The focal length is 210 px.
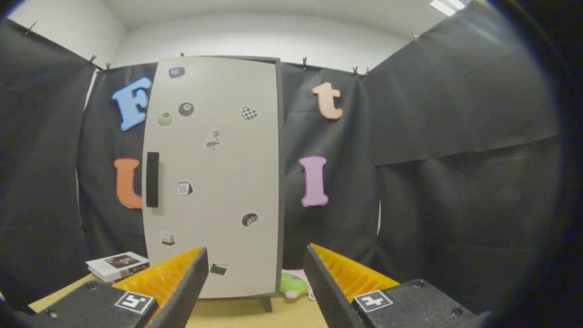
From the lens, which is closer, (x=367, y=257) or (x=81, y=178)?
(x=81, y=178)

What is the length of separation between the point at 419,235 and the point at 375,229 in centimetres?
31.6

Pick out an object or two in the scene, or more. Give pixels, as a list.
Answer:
- dark vertical handle [152, 179]
- tall grey shoe cabinet [218, 177]

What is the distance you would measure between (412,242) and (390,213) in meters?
0.249

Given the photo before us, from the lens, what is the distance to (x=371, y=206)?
1.155 meters

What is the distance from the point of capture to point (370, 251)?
112.5 cm

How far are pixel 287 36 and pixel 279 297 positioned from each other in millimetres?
2158

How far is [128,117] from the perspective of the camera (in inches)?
34.53

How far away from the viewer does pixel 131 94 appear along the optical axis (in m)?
0.889

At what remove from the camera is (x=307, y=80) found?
1191 mm

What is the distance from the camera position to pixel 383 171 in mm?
1153

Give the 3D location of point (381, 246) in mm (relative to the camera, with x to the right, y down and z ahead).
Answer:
(578, 561, 1090)

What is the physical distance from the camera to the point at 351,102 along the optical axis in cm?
120.6

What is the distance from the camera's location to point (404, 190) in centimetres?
101.3

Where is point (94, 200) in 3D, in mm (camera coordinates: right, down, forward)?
(-1043, 234, 720)

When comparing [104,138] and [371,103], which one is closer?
[104,138]

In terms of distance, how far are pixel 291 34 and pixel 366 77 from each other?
950 mm
